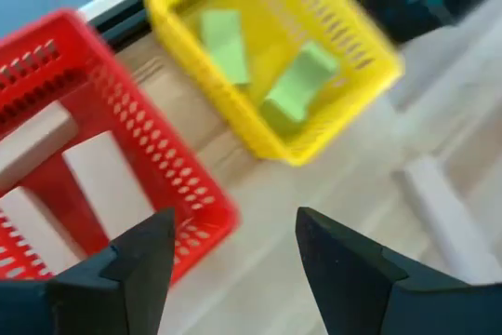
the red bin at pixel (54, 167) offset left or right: Left: 117 mm
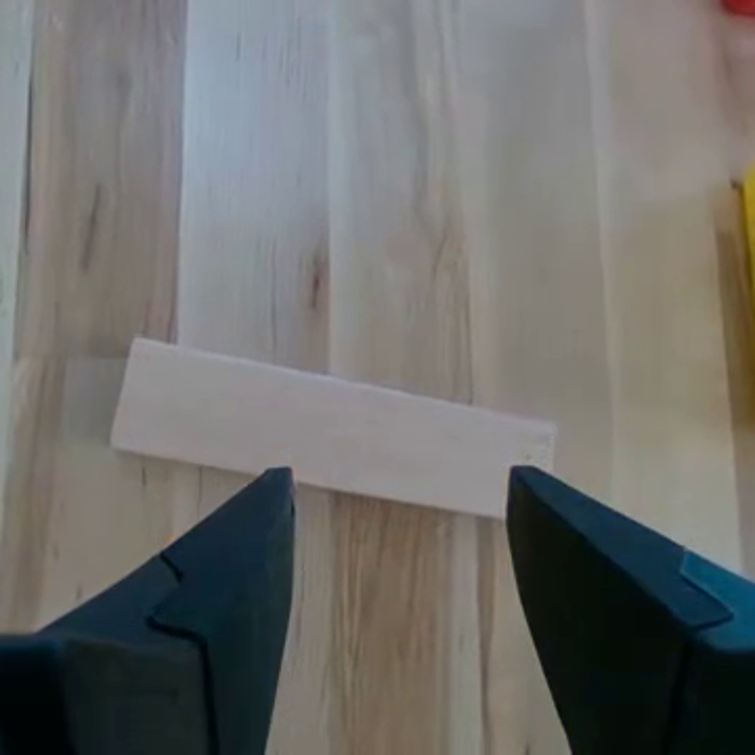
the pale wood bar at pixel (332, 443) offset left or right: Left: 13 mm
